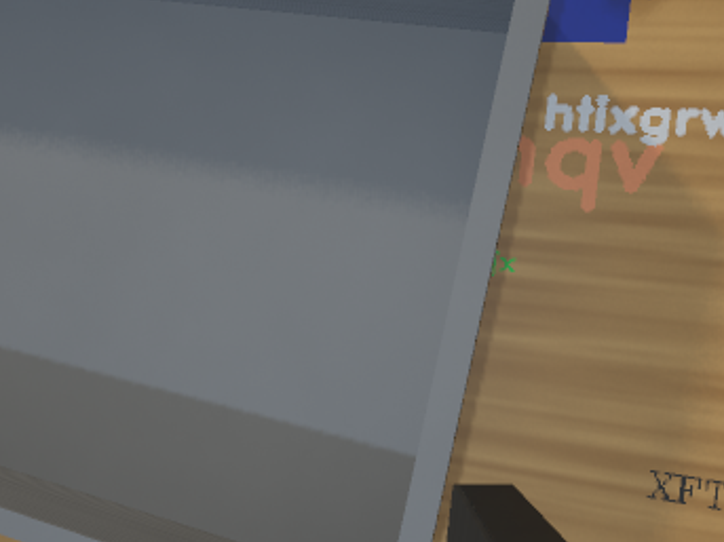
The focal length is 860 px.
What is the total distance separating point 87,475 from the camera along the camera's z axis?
229 millimetres

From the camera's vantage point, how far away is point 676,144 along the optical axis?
21.6 cm

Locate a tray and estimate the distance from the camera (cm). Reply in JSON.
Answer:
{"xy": [117, 243], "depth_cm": 23.1}

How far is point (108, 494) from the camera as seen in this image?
0.23 meters

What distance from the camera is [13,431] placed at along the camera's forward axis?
0.23 meters

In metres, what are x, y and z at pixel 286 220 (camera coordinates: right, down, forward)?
(-0.020, -0.013, 0.224)

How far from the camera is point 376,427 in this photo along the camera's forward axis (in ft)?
0.72

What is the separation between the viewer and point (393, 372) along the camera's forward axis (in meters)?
0.22

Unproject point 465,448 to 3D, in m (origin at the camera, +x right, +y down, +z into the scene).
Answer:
(0.024, 0.043, 0.219)

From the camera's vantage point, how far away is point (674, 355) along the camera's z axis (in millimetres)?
214

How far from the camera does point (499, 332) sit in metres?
0.22
